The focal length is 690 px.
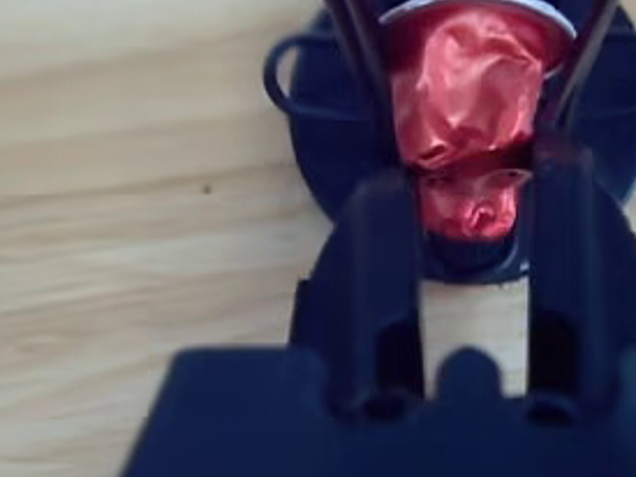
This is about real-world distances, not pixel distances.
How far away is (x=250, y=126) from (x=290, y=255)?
4.2 centimetres

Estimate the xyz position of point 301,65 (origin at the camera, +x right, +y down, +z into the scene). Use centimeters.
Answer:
(-0.5, -5.2, 20.8)

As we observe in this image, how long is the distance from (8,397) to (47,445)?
18mm

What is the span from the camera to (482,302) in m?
0.197

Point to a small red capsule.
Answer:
(472, 204)

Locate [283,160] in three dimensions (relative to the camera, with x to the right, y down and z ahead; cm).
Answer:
(-1.0, -2.4, 21.5)

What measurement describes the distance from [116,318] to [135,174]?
1.68 inches

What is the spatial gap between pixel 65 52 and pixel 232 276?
3.53 inches

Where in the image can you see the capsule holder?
[468, 123]

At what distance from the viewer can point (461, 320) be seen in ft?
0.648

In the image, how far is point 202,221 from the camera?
21.7cm

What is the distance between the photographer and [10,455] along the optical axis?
21.8cm

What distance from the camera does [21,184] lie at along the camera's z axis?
228 millimetres

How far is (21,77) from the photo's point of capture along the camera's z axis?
233 mm

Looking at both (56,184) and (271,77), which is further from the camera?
(56,184)

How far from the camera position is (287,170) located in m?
0.215

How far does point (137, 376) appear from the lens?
214 mm
